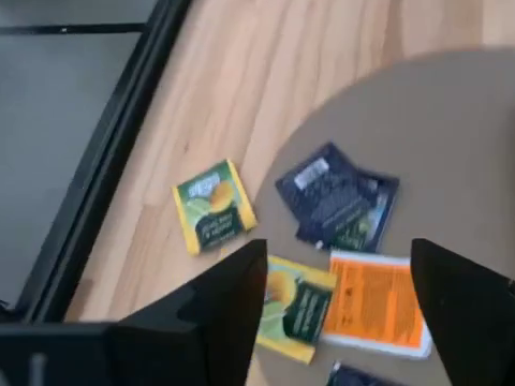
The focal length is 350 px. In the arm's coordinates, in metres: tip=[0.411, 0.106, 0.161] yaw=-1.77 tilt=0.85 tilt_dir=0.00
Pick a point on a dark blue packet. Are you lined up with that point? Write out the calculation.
Dark blue packet: pixel (326, 196)
Going straight down, the gripper lands at: (374, 323)
Offset right in the picture: about -0.030 m
Offset up in the picture: about 0.099 m
Picture right, in the arm's axes = (cos(yaw), sin(yaw)) = (cos(-1.77), sin(-1.77)) = (-0.198, -0.980)
Picture up, in the arm's axes = (-sin(yaw), cos(yaw)) = (0.980, -0.198)
Move = offset right * picture right + offset up * picture up = -0.030 * (-0.198, -0.980) + 0.099 * (0.980, -0.198) = (0.103, 0.010) m
Goal = tip + move = (0.411, 0.106) + (0.103, 0.010) = (0.514, 0.116) m
Length of the move = sqrt(0.103^2 + 0.010^2) = 0.103 m
Lined up (within 0.02 m)? 0.103 >= 0.02, so no
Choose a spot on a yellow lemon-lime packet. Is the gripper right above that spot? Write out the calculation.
Yellow lemon-lime packet: pixel (212, 203)
Going straight down, the gripper lands at: (374, 323)
Offset right in the picture: about -0.134 m
Offset up in the picture: about 0.104 m
Picture right, in the arm's axes = (cos(yaw), sin(yaw)) = (cos(-1.77), sin(-1.77)) = (-0.198, -0.980)
Picture up, in the arm's axes = (-sin(yaw), cos(yaw)) = (0.980, -0.198)
Move = offset right * picture right + offset up * picture up = -0.134 * (-0.198, -0.980) + 0.104 * (0.980, -0.198) = (0.128, 0.111) m
Goal = tip + move = (0.411, 0.106) + (0.128, 0.111) = (0.539, 0.217) m
Length of the move = sqrt(0.128^2 + 0.111^2) = 0.169 m
Lined up (within 0.02 m)? 0.169 >= 0.02, so no
